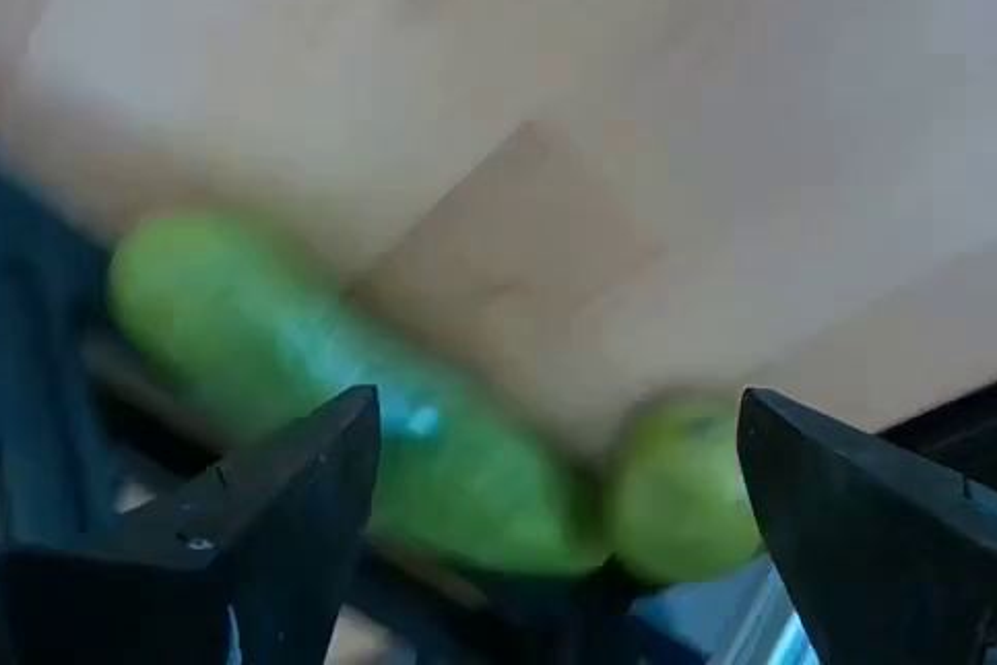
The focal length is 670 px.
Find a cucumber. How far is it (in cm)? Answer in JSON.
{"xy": [238, 321], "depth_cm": 16.2}
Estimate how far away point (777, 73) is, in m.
0.14
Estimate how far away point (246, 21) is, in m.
0.15
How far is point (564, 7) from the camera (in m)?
0.14
